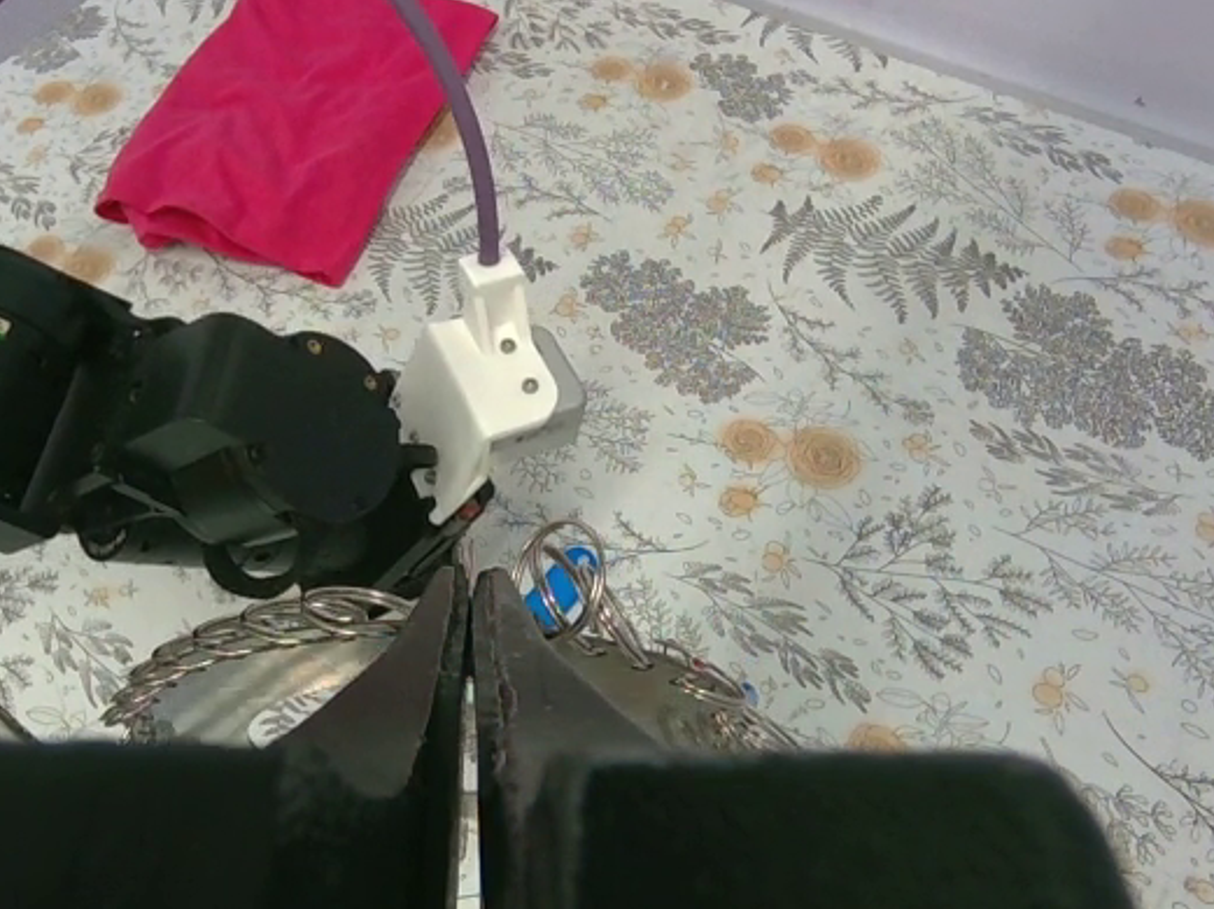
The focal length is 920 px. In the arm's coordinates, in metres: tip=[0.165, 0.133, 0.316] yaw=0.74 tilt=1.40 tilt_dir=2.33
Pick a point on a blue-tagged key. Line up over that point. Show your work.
Blue-tagged key: pixel (567, 595)
Where the gripper would land: (554, 845)
Error right in the picture: about 0.012 m
Error up in the picture: about 0.122 m
Picture right, in the arm's axes = (cos(yaw), sin(yaw)) = (cos(0.74), sin(0.74)) = (0.738, 0.674)
Picture up, in the arm's axes = (-sin(yaw), cos(yaw)) = (-0.674, 0.738)
Move = error right * picture right + error up * picture up = 0.012 * (0.738, 0.674) + 0.122 * (-0.674, 0.738) = (-0.073, 0.098) m
New position = tip + move = (0.165, 0.133) + (-0.073, 0.098) = (0.092, 0.231) m
Distance to move = sqrt((-0.073)^2 + 0.098^2) = 0.122 m
Lined up before moving (within 0.02 m)? 0.122 >= 0.02, so no
